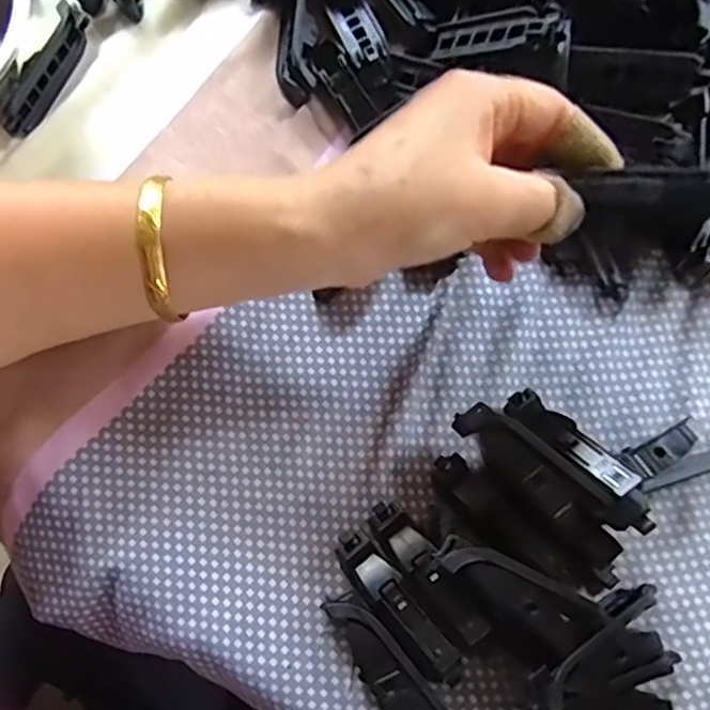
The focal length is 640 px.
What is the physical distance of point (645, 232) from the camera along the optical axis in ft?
1.090

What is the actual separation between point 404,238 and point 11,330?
16.2cm

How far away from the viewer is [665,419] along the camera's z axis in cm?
30.7

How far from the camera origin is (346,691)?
0.821 ft

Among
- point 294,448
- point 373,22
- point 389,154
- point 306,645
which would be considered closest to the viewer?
point 389,154

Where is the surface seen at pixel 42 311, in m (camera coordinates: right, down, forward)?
(-0.126, -0.017, 0.249)

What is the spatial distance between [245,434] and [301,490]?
0.117ft

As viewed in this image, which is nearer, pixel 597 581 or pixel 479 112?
pixel 479 112

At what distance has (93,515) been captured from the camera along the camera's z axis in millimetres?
264

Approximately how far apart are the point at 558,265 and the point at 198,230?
178 mm

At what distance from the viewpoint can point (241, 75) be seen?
0.343 meters

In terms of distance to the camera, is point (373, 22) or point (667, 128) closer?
point (667, 128)

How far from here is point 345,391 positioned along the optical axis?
0.296 meters

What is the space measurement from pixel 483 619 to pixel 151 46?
32.3 centimetres

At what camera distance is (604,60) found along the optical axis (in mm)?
314

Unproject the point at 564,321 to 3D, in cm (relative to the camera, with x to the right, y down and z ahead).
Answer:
(9.7, -1.3, 32.0)

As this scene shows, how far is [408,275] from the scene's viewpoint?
12.55 inches

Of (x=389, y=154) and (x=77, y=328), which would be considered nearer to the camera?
(x=389, y=154)

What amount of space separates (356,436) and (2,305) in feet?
0.516

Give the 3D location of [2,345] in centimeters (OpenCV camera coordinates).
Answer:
(-15.0, -0.4, 25.9)

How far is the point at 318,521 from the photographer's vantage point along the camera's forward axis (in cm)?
27.4

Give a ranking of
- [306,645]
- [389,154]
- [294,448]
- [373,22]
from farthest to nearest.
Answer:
[373,22], [294,448], [306,645], [389,154]

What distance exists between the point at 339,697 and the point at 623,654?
115mm
